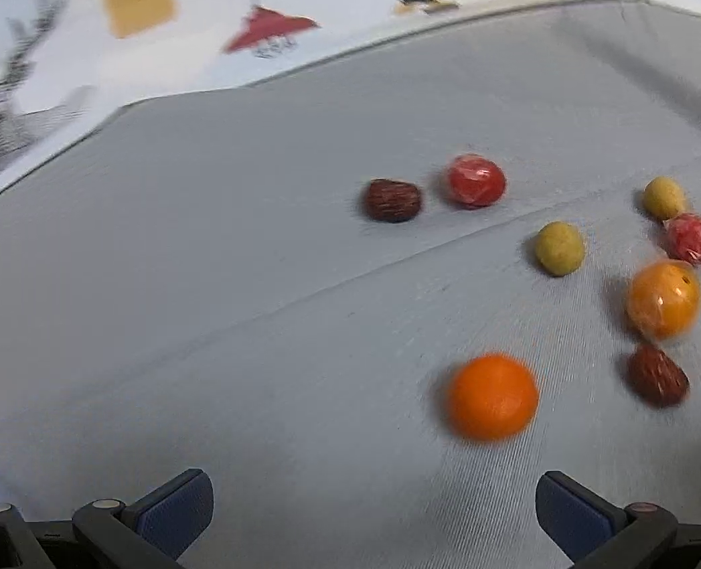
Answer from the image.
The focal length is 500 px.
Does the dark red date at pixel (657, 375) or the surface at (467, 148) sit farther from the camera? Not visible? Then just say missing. The surface at (467, 148)
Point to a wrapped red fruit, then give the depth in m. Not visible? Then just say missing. (691, 237), 0.227 m
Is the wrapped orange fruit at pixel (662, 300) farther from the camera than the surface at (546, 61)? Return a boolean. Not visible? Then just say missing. False
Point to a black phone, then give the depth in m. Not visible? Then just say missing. missing
